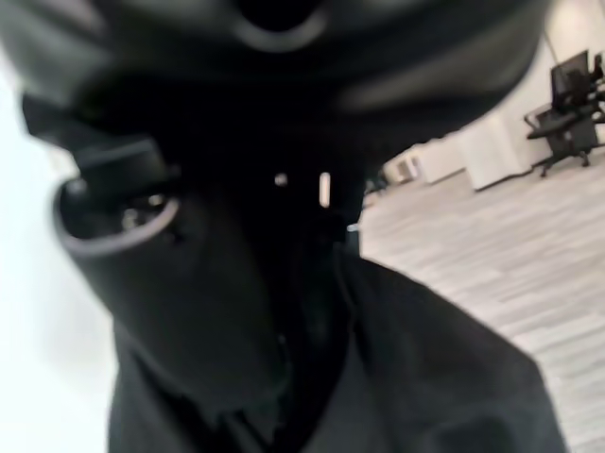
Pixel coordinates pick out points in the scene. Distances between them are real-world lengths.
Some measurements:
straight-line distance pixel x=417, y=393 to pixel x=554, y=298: 1478 mm
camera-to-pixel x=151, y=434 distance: 69 mm
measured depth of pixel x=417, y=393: 66 mm
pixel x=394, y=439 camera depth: 63 mm
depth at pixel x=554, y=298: 1143 mm
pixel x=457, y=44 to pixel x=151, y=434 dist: 103 mm
